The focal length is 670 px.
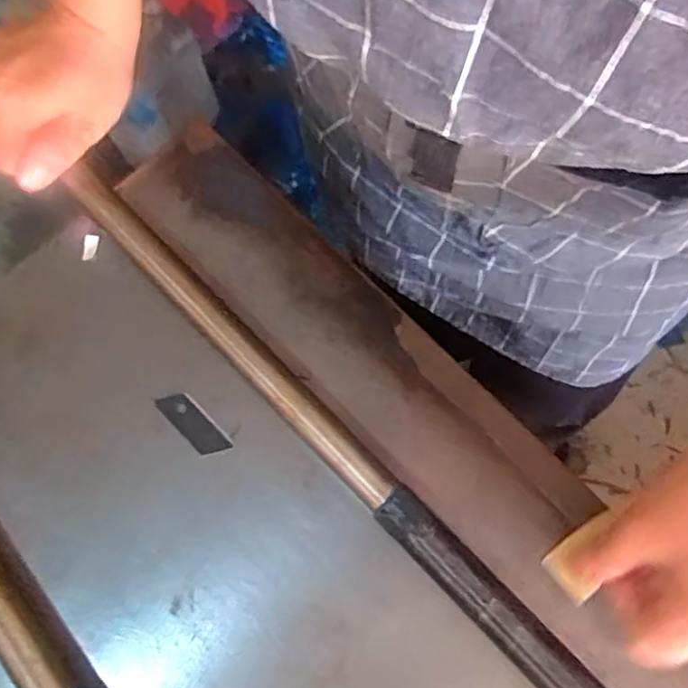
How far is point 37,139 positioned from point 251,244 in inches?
5.21

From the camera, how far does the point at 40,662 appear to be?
12.75 inches

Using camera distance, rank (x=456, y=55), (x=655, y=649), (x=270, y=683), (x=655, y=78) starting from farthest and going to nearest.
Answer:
(x=270, y=683) > (x=655, y=649) > (x=456, y=55) > (x=655, y=78)

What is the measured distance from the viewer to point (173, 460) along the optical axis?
0.37 meters

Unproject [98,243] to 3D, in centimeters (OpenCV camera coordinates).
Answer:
(-14.7, -6.0, 41.0)

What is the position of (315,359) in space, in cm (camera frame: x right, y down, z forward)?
(-1.6, 0.9, 38.1)

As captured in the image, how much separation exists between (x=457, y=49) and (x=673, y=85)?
6.7cm

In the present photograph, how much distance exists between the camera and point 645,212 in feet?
1.19

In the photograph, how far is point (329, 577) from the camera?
0.35 meters

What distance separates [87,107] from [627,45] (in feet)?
1.05

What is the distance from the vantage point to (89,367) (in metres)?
0.38

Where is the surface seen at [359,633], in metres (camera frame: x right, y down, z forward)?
(0.008, 0.148, 0.339)

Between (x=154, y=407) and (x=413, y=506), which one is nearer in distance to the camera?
(x=413, y=506)

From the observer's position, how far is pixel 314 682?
33.4 cm

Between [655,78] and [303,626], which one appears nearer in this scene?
[655,78]

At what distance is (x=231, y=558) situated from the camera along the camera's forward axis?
35.4cm

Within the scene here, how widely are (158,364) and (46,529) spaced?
103mm

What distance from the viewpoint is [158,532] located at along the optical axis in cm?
35.4

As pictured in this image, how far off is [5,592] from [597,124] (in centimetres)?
33.5

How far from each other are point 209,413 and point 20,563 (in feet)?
0.39

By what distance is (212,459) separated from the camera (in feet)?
1.20

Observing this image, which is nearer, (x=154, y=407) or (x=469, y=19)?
(x=469, y=19)

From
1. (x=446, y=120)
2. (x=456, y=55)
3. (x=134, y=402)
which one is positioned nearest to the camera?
(x=456, y=55)
